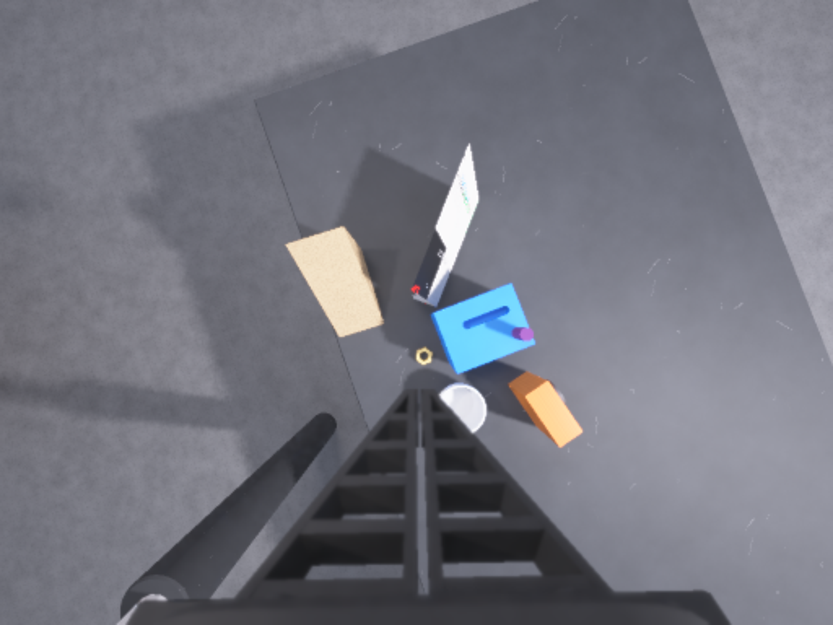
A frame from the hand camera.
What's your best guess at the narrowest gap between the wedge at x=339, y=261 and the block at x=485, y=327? 6.3 centimetres
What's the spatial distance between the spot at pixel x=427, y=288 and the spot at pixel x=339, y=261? 10.2 centimetres
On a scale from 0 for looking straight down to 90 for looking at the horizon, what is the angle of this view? 2 deg
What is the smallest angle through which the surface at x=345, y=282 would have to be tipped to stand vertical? 47 deg
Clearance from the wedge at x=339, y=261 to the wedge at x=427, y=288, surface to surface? 4.7 centimetres
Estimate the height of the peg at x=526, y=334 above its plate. 2.8 centimetres
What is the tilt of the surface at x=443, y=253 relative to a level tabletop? 73 deg
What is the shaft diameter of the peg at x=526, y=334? 1.4 centimetres
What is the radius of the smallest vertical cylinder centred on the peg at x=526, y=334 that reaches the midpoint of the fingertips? 10.8 centimetres
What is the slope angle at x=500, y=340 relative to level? 0 deg
